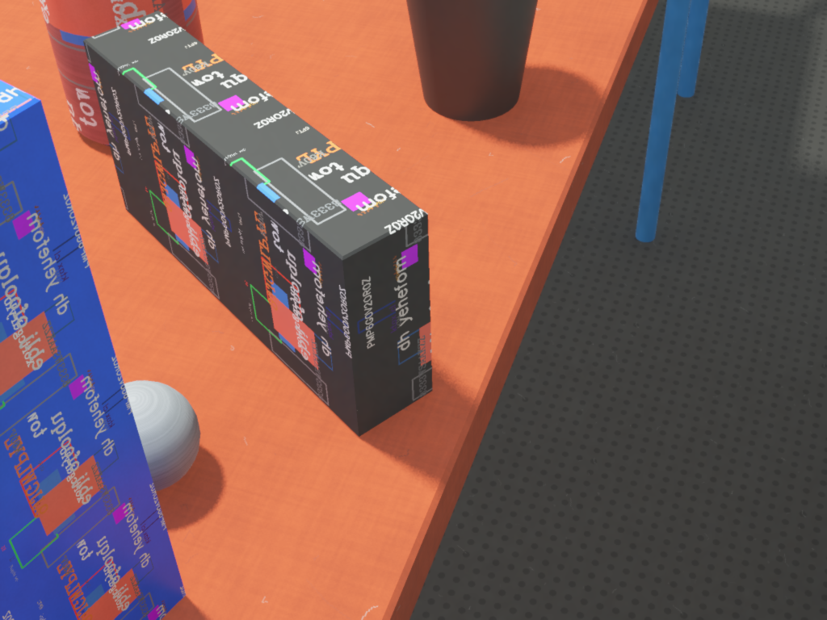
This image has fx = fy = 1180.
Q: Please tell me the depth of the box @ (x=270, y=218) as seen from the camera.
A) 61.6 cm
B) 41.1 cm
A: B
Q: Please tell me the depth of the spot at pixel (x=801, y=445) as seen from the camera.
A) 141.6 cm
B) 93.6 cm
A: A
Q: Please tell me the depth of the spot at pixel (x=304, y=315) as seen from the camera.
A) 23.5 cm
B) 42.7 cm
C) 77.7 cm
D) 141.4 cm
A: B
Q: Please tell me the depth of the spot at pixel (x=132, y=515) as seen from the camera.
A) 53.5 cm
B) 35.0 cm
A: B
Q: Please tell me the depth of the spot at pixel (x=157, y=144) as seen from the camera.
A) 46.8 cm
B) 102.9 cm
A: A
